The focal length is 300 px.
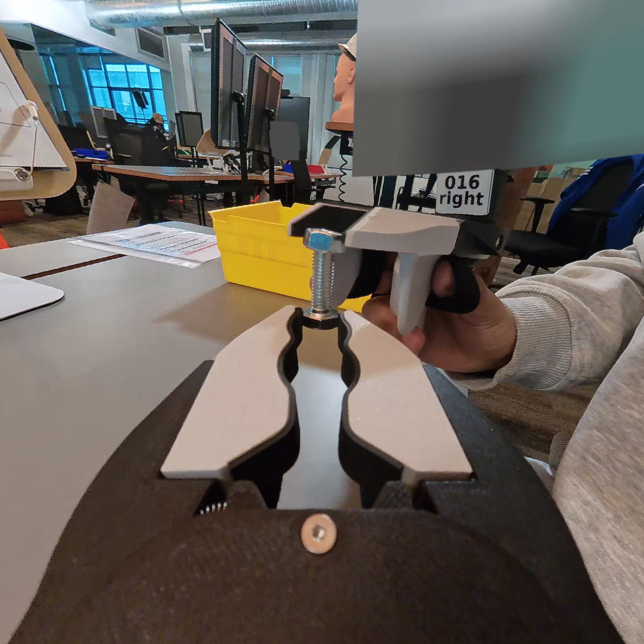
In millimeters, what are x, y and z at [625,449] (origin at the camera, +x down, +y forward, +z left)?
(71, 158, -166)

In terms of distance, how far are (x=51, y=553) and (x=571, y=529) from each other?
0.271 metres

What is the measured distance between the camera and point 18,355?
0.272 metres

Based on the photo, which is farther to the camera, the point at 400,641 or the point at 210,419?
the point at 210,419

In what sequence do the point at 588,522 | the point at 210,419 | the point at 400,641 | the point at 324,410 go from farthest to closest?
1. the point at 324,410
2. the point at 588,522
3. the point at 210,419
4. the point at 400,641

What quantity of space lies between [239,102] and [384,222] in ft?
3.925

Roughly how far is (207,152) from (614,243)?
9.305 feet

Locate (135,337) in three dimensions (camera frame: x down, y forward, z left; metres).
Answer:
(0.017, 0.316, 0.198)

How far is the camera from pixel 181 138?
3.168 meters

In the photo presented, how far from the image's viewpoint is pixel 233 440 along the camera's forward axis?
0.227ft

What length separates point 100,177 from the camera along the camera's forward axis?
6.836 feet

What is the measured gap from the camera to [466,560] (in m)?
0.045

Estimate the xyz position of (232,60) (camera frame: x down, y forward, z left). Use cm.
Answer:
(-84.0, 99.2, 28.8)

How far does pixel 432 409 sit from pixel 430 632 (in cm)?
4.5

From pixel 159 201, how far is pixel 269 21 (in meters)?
4.312

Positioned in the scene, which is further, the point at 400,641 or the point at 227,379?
the point at 227,379

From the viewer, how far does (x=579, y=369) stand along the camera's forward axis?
252 mm

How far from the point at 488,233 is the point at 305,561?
0.156m

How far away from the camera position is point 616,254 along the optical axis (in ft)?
1.002

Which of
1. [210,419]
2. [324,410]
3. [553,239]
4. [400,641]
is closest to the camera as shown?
[400,641]

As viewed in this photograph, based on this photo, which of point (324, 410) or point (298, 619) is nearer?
point (298, 619)

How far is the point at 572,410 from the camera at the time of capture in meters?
1.344

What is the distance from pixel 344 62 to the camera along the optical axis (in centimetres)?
148.5
